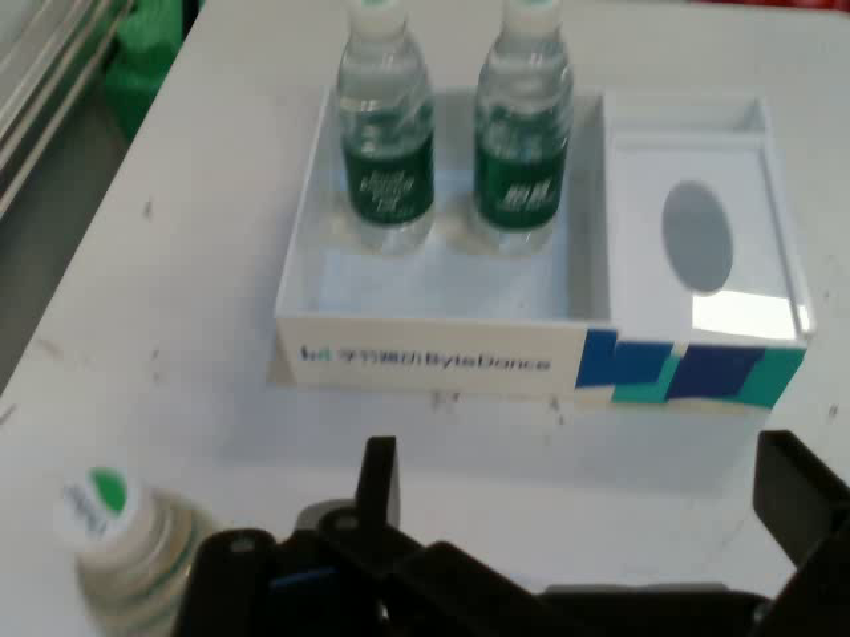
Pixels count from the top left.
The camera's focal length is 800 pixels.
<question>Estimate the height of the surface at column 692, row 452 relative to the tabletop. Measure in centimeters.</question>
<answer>It's 0.0 centimeters up.</answer>
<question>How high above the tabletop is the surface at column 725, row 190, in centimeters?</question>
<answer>It's 7.2 centimeters up.</answer>
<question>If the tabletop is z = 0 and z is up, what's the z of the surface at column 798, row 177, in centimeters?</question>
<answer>It's 0.0 centimeters up.</answer>
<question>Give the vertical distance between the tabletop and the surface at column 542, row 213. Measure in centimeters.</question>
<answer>It's 4.5 centimeters up.</answer>
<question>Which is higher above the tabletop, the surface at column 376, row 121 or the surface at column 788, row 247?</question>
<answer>It's the surface at column 376, row 121.</answer>
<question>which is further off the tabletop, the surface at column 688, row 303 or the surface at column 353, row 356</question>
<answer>The surface at column 688, row 303 is higher.</answer>
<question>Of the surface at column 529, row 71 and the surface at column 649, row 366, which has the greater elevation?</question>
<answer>The surface at column 529, row 71 is higher.</answer>
